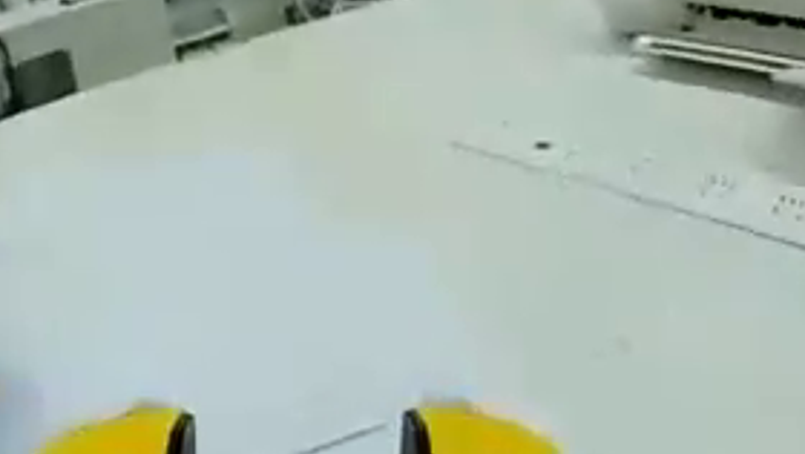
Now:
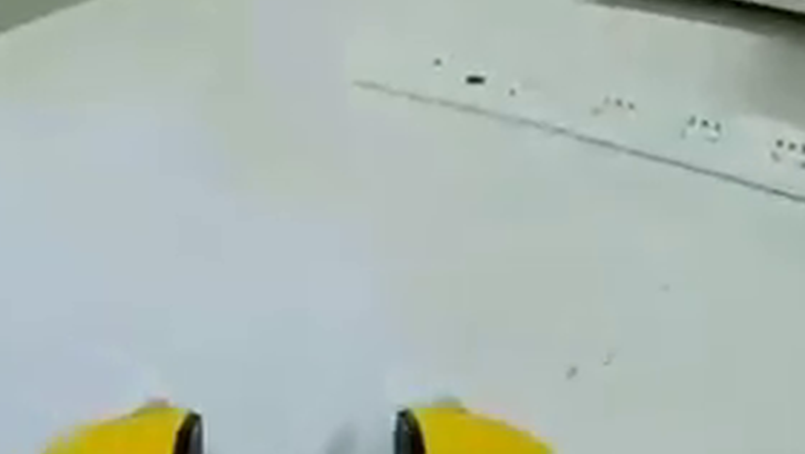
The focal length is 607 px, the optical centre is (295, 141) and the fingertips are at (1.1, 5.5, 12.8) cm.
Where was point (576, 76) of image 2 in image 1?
[625, 141]
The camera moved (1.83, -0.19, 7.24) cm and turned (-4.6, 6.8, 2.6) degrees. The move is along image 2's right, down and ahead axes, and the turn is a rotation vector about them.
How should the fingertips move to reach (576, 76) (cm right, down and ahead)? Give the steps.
Match in image 1: (625, 141)
Lens distortion: too large to triangulate
Depth ≈ 27.5 cm
Right of the camera ≈ 13.9 cm
Down from the camera ≈ -3.2 cm
Offset = (right, down, depth) - fingertips = (13.9, -3.2, 27.5) - (1.1, 5.5, 12.8) = (12.8, -8.7, 14.7) cm
Would closing now pinch that exact spot? no
